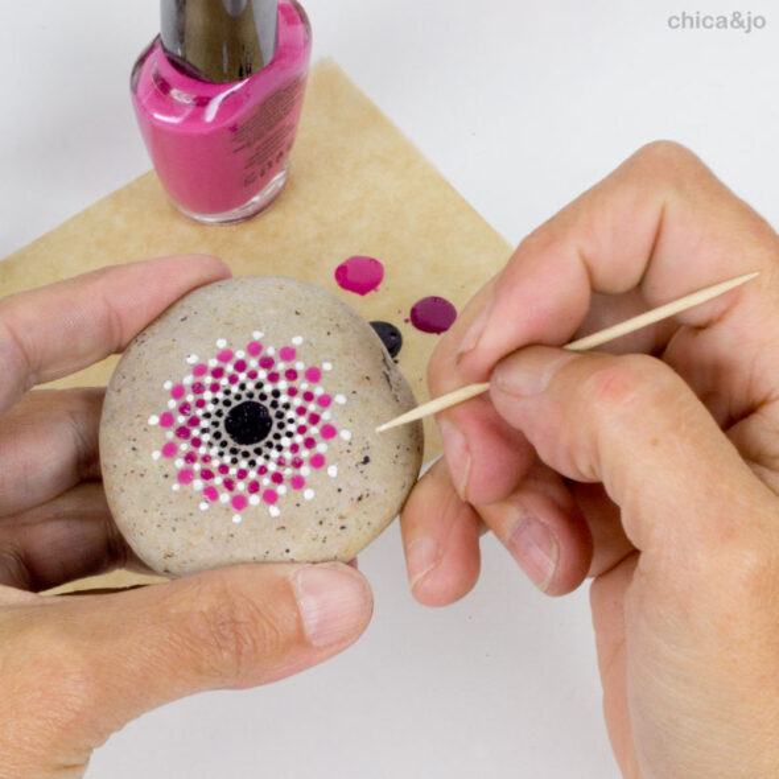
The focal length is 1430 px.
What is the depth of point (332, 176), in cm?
32.5
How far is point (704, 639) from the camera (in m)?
0.205
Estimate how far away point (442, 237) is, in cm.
31.6
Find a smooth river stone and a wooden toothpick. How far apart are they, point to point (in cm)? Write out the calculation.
Smooth river stone: at (256, 429), depth ≈ 23.3 cm
Wooden toothpick: at (580, 345), depth ≈ 22.8 cm
Gap in the image plane ≈ 5.4 cm
Depth gap = 23.3 − 22.8 = 0.5 cm
Total distance = √(gap in the image plane² + depth gap²) = √(5.4² + 0.5²) = 5.4 cm
